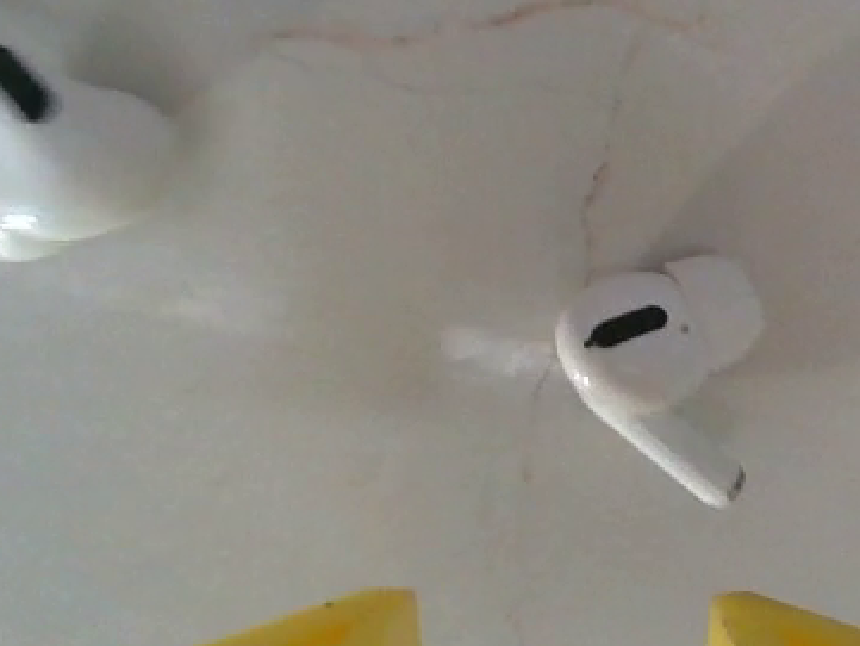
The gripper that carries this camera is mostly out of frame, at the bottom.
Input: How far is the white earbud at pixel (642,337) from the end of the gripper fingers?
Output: 3.3 cm
